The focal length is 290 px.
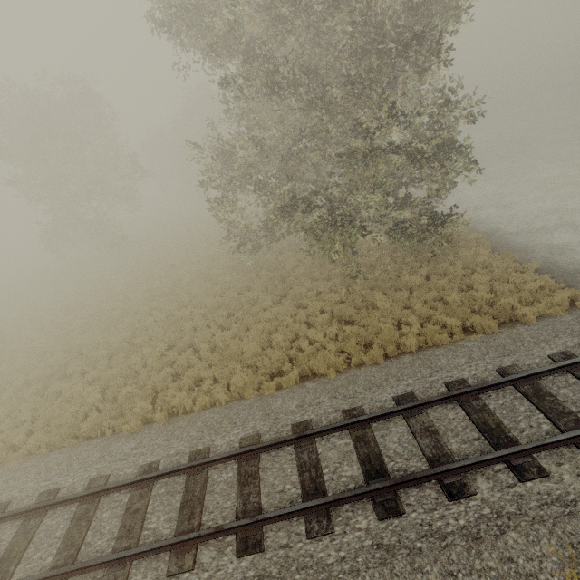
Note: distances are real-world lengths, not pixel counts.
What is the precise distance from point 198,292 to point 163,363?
19.9 feet

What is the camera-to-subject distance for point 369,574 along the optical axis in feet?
16.5

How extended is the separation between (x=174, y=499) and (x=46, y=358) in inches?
520

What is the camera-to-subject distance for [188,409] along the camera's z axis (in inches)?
378

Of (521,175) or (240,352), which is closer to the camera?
(240,352)

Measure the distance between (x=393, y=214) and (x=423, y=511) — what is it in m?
11.4

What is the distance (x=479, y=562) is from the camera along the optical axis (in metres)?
4.83

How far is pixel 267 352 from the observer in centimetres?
1096

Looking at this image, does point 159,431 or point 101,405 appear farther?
point 101,405

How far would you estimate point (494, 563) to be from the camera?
188 inches

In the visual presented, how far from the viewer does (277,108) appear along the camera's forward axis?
15.5m

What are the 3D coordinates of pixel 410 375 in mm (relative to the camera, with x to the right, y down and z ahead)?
(3455, 2464, 8344)

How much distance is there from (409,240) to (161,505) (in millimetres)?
12372

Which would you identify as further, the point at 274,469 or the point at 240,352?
the point at 240,352

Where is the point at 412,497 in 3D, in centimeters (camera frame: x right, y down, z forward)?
(241, 407, 570)

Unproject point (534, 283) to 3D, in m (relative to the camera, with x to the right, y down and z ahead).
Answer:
(8.80, -0.24, 10.45)

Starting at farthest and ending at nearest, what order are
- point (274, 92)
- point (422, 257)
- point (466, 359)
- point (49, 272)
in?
point (49, 272) → point (422, 257) → point (274, 92) → point (466, 359)

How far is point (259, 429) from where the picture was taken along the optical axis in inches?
310

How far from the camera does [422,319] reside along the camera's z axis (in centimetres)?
1106

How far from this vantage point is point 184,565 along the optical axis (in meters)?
5.61

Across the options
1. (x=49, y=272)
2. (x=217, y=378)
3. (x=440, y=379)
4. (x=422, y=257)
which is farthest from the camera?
(x=49, y=272)

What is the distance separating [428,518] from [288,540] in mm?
2661

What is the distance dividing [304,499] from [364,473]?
4.52ft
